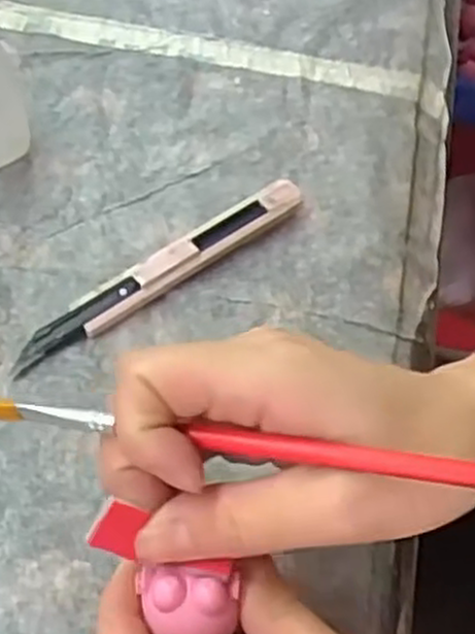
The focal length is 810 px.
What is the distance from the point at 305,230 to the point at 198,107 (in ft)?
0.285

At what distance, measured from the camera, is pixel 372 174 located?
1.241 ft

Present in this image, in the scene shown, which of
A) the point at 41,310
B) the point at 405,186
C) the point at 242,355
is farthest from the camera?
the point at 405,186

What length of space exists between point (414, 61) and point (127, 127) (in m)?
0.159

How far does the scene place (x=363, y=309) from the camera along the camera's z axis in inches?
13.21

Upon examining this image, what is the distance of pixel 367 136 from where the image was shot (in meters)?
0.393

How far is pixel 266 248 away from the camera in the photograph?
13.77 inches

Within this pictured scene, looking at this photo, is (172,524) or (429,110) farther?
(429,110)

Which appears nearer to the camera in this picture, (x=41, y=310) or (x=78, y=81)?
(x=41, y=310)

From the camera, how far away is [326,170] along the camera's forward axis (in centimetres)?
37.8

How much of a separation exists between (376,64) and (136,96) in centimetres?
12.7

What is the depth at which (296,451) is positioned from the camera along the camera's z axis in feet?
0.666

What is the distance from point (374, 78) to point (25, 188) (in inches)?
7.37

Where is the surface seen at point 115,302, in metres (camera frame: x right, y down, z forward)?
(-0.049, -0.006, 0.320)

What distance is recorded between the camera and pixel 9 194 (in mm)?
354

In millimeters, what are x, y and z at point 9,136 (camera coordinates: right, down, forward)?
(-99, -79, 351)

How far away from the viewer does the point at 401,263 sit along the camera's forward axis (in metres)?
0.355

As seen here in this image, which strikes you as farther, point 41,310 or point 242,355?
point 41,310

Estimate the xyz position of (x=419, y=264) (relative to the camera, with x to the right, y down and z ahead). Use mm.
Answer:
(81, -23, 364)

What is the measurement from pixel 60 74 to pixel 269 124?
0.106 metres

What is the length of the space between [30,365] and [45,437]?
0.101 ft

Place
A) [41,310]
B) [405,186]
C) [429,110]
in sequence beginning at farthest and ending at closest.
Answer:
[429,110]
[405,186]
[41,310]

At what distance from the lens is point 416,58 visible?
0.433 meters
